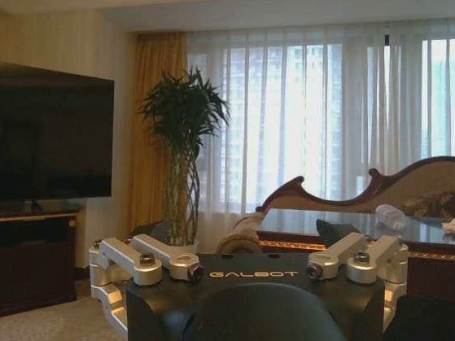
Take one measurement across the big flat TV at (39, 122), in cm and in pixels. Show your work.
Real size ≈ 89.9 cm
Edge pixels: (39, 69), (39, 199)
Size in the image = 199 − 69 = 130 px
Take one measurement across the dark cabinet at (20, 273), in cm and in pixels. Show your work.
Real size ≈ 58.6 cm
Edge pixels: (20, 220), (20, 311)
Size in the image = 311 − 220 = 91 px
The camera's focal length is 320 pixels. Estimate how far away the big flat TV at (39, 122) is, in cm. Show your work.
Distance = focal length × real size ÷ size in the image = 320 × 89.9 ÷ 130 = 221.3 cm
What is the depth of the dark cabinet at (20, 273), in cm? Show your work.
Distance = focal length × real size ÷ size in the image = 320 × 58.6 ÷ 91 = 206.1 cm
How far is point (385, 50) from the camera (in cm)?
301.5
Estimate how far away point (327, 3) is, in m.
2.463
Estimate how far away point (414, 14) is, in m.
2.650
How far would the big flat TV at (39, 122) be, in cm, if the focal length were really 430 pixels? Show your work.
Distance = focal length × real size ÷ size in the image = 430 × 89.9 ÷ 130 = 297.4 cm
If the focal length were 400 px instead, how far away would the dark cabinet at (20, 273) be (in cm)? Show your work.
Distance = focal length × real size ÷ size in the image = 400 × 58.6 ÷ 91 = 257.6 cm
